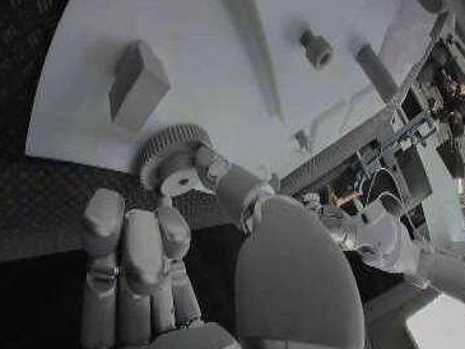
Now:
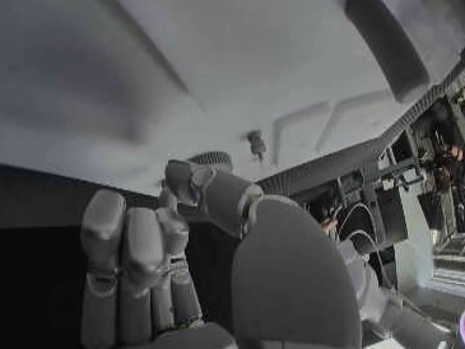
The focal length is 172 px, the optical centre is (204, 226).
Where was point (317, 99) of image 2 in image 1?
[339, 100]
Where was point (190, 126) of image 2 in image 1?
[266, 135]
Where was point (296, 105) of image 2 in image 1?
[326, 107]
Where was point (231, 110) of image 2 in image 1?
[290, 120]
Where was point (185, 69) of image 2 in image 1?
[283, 105]
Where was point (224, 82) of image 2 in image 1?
[296, 107]
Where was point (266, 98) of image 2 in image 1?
[310, 109]
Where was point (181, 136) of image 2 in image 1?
[258, 143]
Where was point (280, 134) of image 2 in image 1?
[316, 129]
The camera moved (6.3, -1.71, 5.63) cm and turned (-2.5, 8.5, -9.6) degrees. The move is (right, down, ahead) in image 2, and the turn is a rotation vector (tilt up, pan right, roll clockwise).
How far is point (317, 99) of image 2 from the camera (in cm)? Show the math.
Match in image 1: (339, 100)
Lens distortion: too large to triangulate
Depth ~ 10.8 cm
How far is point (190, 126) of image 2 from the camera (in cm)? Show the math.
Match in image 1: (266, 135)
Lens distortion: too large to triangulate
Depth ~ 11.5 cm
